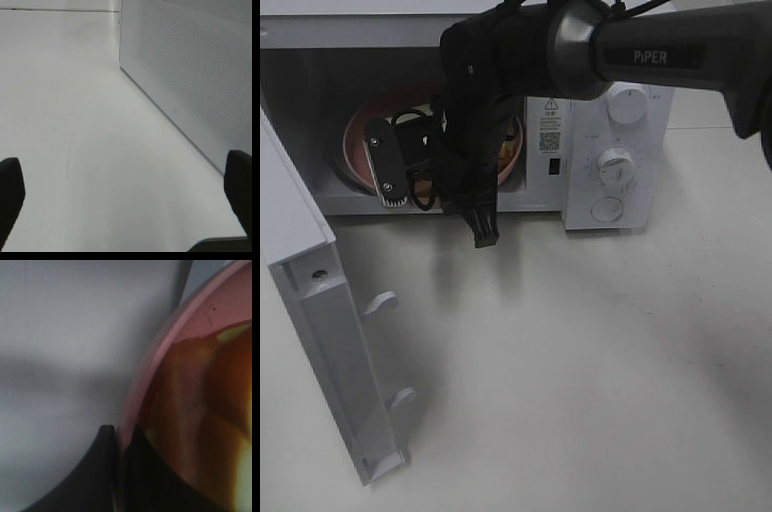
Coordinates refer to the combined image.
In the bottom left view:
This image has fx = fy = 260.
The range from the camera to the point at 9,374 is 0.15m.
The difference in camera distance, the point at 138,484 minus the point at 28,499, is -0.10m.
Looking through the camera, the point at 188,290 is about 0.18m away.
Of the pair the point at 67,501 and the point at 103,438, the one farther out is the point at 103,438.
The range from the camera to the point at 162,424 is 0.12m.
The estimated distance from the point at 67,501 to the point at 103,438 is 0.04m.
